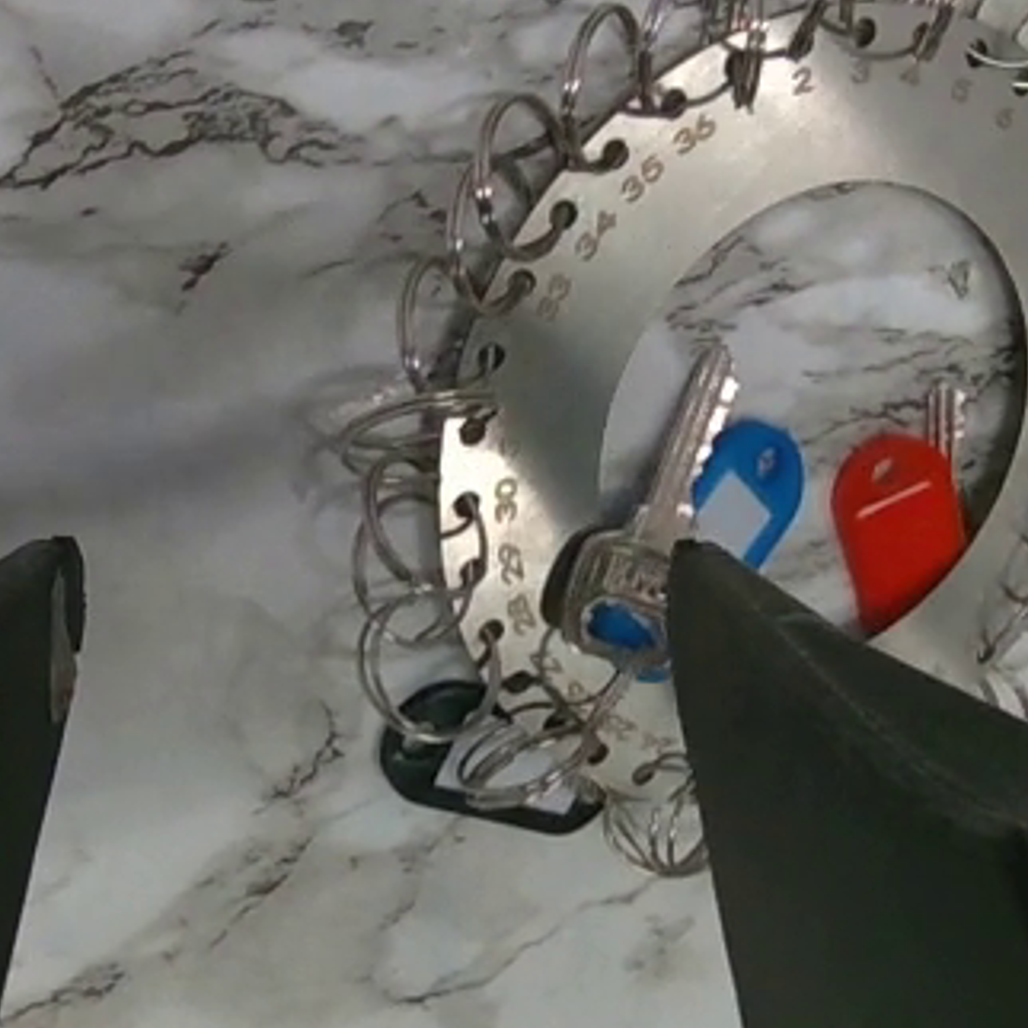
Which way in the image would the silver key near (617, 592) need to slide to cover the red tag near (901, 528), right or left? Right.
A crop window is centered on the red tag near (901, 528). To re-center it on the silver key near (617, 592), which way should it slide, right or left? Left.
